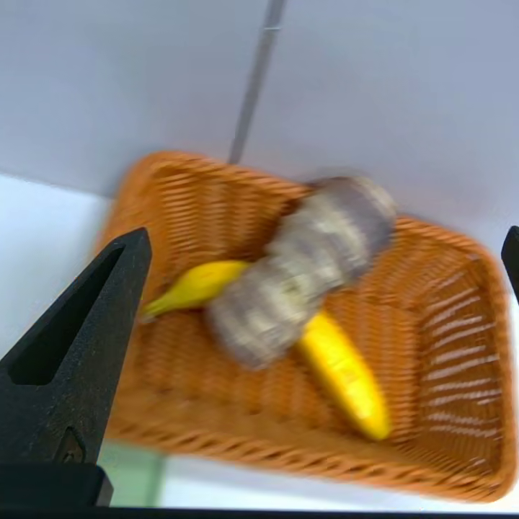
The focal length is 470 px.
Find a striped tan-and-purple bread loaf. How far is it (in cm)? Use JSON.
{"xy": [299, 274], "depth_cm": 30.6}
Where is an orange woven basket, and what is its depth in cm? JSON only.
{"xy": [502, 432], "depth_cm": 30.8}
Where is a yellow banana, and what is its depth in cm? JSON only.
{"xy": [344, 375], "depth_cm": 33.4}
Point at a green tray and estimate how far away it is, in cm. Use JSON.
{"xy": [129, 468], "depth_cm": 31.3}
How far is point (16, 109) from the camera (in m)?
0.320
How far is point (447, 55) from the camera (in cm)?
25.1
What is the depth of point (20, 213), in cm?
37.7
